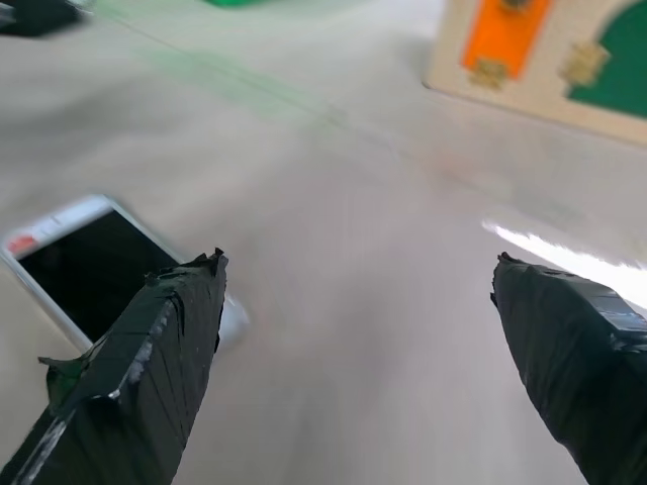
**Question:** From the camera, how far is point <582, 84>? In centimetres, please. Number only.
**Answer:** 29.7

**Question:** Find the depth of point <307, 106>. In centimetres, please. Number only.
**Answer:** 32.1

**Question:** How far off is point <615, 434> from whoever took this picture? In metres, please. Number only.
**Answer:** 0.060

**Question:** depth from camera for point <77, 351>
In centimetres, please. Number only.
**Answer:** 16.8

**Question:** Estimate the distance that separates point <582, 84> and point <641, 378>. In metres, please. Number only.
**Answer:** 0.318

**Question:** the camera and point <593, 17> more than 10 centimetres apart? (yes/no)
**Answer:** yes

